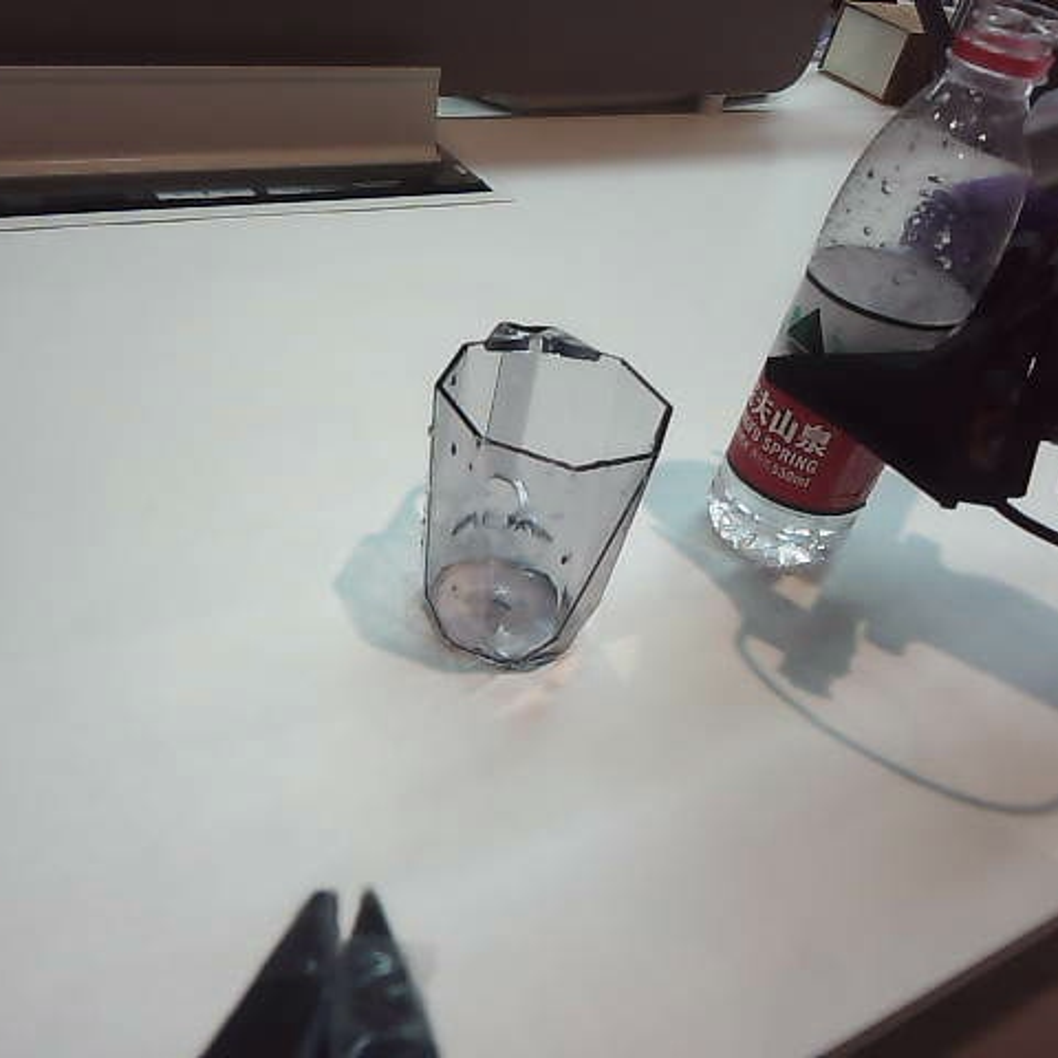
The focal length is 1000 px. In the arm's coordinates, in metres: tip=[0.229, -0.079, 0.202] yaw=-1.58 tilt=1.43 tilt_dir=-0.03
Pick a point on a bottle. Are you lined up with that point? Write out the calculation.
Bottle: at (920, 221)
Where the gripper would land if it went straight down: below the picture
Gap right in the picture ≈ 0.167 m
Gap up in the picture ≈ 0.276 m
Picture right, in the arm's axes = (cos(yaw), sin(yaw)) = (cos(-1.58), sin(-1.58)) = (-0.009, -1.000)
Picture up, in the arm's axes = (-sin(yaw), cos(yaw)) = (1.000, -0.009)
Move = gap right × picture right + gap up × picture up = 0.167 × (-0.009, -1.000) + 0.276 × (1.000, -0.009) = (0.274, -0.169) m
New position = tip + move = (0.229, -0.079) + (0.274, -0.169) = (0.503, -0.248) m
Length of the move = √(0.274² + (-0.169)²) = 0.322 m
Lined up (within 0.02 m)? 0.322 ≥ 0.02, so no
